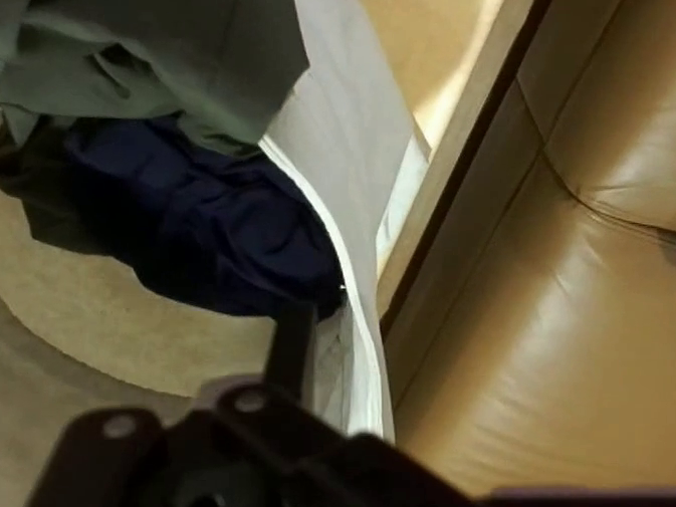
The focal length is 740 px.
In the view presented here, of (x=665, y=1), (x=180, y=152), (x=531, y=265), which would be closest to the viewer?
(x=180, y=152)

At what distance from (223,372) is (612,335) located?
0.479 meters

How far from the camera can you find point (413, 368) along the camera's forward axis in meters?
1.185

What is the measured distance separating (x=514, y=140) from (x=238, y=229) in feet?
1.603

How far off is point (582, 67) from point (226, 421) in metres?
0.825

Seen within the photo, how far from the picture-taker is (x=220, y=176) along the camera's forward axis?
1.999 feet

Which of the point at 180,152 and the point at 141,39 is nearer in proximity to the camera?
the point at 141,39

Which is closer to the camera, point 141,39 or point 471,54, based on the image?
point 141,39

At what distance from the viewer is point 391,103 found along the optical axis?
2.098 feet

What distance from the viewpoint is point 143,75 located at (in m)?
0.445

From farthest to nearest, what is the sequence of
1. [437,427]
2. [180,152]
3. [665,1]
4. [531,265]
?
[437,427] → [531,265] → [665,1] → [180,152]

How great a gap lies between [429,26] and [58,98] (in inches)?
13.06

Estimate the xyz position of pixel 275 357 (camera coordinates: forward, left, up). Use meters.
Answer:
(0.134, 0.011, -0.019)

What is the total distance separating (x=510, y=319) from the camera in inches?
36.19

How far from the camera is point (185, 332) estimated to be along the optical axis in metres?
0.753

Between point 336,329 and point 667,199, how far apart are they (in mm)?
394

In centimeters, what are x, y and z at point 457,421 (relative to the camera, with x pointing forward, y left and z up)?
(102.8, -16.9, -23.7)

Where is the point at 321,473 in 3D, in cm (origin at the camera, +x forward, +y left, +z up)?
(9.2, 0.2, -2.7)

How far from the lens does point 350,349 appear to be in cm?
60.5

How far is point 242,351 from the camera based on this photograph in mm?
743

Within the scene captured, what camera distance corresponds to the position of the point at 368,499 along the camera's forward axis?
8.7 centimetres

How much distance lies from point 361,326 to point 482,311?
627 millimetres

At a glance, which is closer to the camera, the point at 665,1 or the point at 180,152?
the point at 180,152
